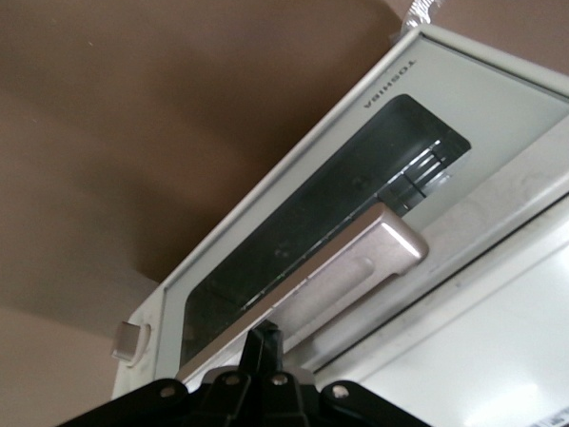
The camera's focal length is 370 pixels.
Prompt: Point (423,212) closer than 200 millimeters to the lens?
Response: yep

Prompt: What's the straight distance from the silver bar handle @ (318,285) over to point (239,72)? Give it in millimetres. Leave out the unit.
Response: 189

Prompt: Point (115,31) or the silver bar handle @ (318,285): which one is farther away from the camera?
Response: point (115,31)

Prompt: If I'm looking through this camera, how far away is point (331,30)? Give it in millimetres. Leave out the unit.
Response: 265

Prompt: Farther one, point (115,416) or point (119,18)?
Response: point (119,18)

